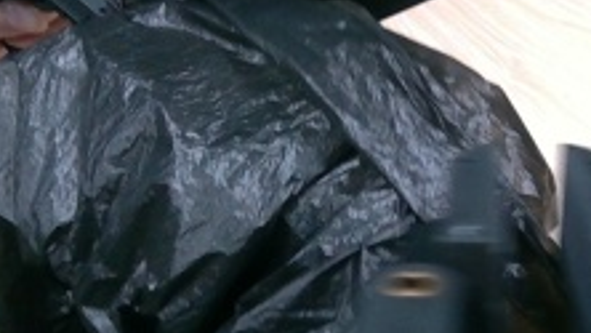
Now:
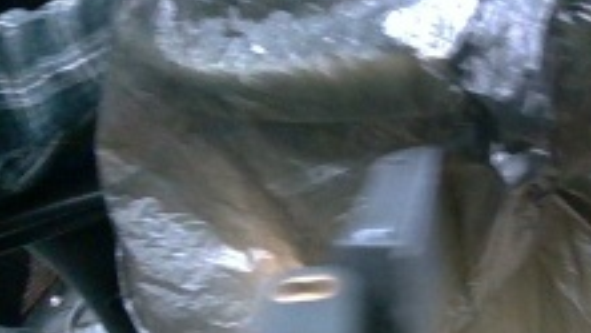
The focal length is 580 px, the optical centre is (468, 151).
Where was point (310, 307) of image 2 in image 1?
on the gripper
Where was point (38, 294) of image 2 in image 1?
out of view
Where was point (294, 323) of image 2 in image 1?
on the gripper
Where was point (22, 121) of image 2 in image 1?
out of view
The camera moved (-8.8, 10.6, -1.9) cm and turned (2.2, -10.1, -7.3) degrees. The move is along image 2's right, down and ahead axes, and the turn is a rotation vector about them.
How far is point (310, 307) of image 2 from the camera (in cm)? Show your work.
Same point in image 1: it moves with the camera, so can't triangulate
Depth by eye ≈ 6.5 cm
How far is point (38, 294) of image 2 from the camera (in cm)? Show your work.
Same point in image 1: out of view, so can't triangulate
Depth by eye ≈ 139.2 cm
